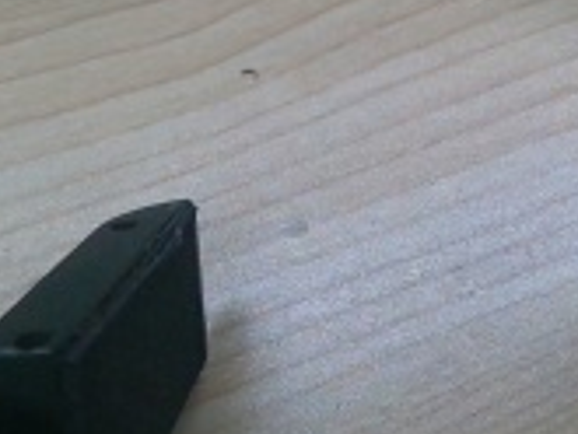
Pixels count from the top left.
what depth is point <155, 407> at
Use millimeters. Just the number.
82

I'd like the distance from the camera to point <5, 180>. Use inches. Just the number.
5.1

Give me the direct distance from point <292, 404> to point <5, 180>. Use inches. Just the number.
2.3

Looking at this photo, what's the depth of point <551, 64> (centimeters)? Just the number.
12.8

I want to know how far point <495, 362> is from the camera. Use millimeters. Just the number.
106

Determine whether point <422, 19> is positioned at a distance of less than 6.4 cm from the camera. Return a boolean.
False

